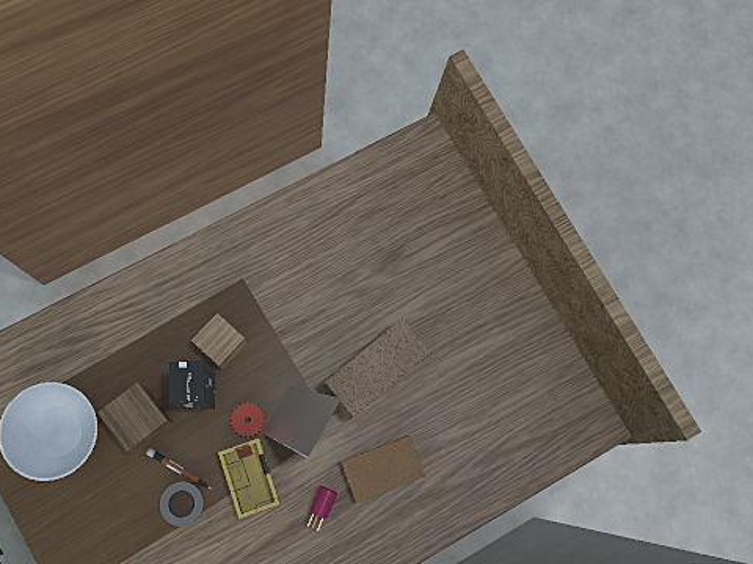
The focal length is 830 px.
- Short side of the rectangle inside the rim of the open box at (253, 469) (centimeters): 4.2 cm
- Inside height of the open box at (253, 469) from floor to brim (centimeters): 3.0 cm
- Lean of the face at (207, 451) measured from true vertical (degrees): 90 degrees
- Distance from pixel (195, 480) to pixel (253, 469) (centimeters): 7.2 cm
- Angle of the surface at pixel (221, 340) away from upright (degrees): 90 degrees
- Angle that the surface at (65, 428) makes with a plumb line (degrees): 90 degrees
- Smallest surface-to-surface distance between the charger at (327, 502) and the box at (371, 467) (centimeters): 1.8 cm
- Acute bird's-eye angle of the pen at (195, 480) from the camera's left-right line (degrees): 30 degrees
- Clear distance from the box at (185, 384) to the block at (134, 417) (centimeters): 1.8 cm
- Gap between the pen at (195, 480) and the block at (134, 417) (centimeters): 0.7 cm
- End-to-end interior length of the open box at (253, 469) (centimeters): 7.4 cm
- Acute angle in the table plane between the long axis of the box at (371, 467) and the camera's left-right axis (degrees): 21 degrees
